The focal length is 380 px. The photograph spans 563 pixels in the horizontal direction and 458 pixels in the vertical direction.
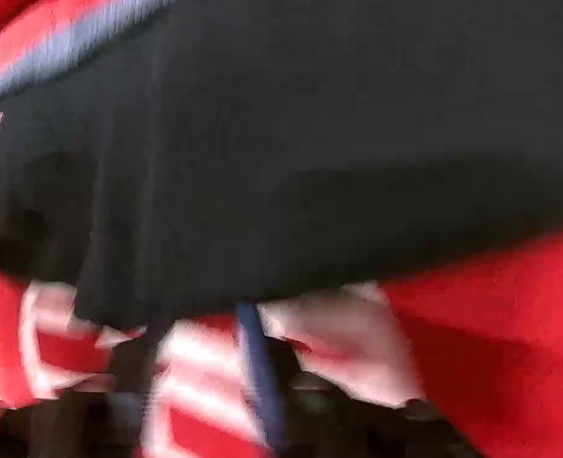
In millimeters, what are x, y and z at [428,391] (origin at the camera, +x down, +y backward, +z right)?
(64, -134, 62)

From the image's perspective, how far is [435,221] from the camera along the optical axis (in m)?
0.137

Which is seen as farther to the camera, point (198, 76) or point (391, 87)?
point (198, 76)

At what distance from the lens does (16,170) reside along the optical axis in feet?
0.842

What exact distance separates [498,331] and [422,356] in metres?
0.032

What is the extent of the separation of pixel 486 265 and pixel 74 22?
325 mm

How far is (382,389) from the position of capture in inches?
5.51

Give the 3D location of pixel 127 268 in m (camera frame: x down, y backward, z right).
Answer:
(0.023, -0.197, -0.085)

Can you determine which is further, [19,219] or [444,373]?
[19,219]

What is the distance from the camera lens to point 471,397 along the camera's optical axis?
12.8cm

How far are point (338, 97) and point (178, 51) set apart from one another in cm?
10.2

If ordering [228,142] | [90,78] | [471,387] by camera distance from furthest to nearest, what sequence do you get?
[90,78] → [228,142] → [471,387]

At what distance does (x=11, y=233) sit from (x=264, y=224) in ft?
0.759

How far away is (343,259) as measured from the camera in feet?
0.495

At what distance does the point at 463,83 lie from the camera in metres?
0.129

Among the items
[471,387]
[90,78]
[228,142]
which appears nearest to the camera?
[471,387]

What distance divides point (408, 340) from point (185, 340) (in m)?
0.107

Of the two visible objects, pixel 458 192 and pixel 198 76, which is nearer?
pixel 458 192

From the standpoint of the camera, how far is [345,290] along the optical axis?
0.493 ft

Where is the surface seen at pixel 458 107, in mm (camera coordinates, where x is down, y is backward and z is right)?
(-45, -130, 71)

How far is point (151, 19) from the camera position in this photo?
206mm

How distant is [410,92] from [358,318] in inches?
3.59

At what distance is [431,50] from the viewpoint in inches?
5.29
